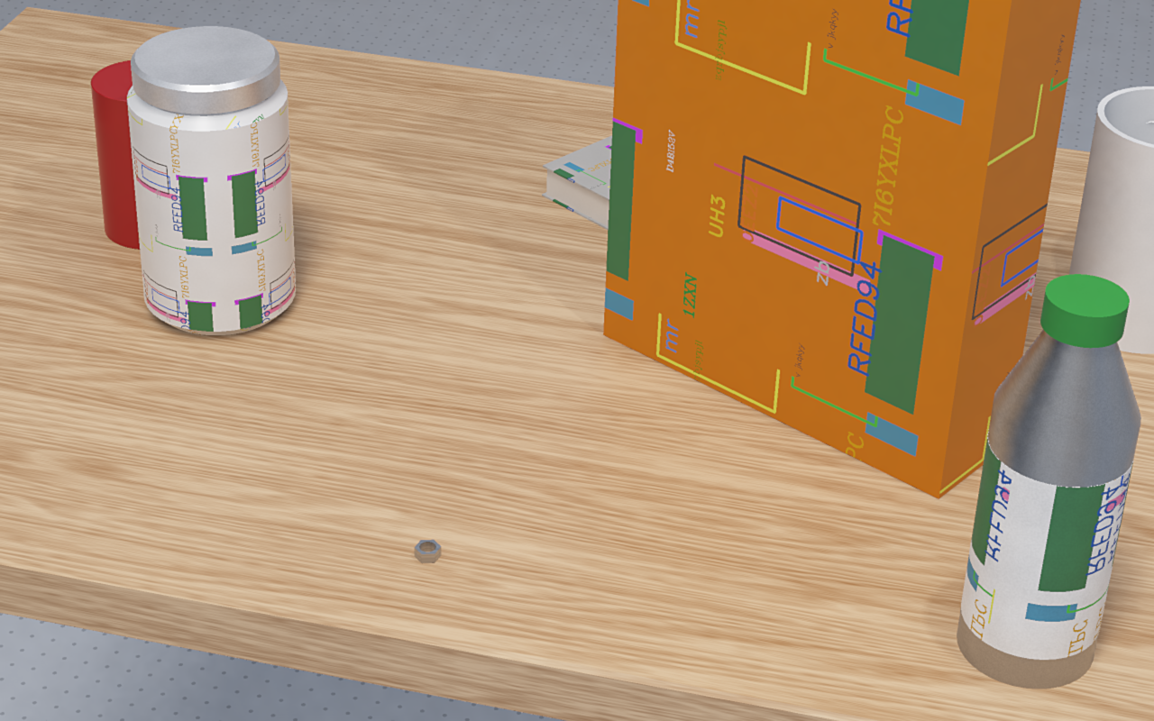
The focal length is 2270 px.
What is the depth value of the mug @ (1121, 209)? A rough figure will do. That's 1057 millimetres.
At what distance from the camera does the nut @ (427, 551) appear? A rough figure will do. 943 millimetres from the camera.
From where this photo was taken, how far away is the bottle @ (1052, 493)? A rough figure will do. It's about 832 millimetres away.
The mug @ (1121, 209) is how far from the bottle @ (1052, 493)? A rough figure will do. ~267 millimetres
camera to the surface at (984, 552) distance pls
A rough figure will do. 866 millimetres from the camera.
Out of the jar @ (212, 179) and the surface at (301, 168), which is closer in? The jar @ (212, 179) is closer.
